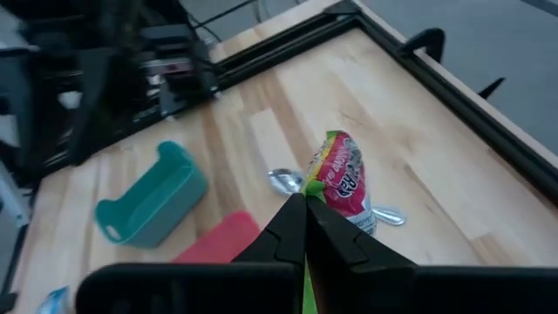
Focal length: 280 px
viewer distance to the worktop near (436, 166) - 35.9 centimeters
front-most of the spoon near (286, 180), the snack packet near (342, 179) - the snack packet
point (373, 77) z distance from camera - 47.7 centimeters
3D distance between the spoon near (286, 180) and the snack packet near (342, 179) - 27.0 centimeters
depth to point (50, 240) - 48.4 centimeters
